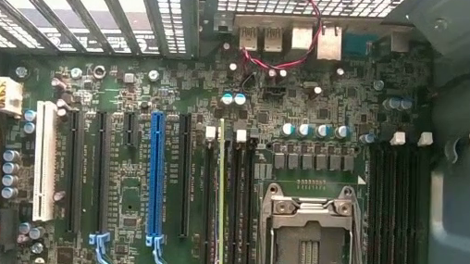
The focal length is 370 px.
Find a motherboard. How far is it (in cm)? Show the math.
Position in the image: (172, 184)
Opposite edges: (16, 208), (424, 212)
Apparent span = √((424 - 16)² + (212 - 208)²) = 408 px
Real span ≈ 30.7 cm
Distance from the camera = focal length × real span / apparent span = 370 × 30.7 / 408 = 27.8 cm
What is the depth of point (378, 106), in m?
0.277
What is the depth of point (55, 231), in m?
0.273
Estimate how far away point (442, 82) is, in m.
0.265
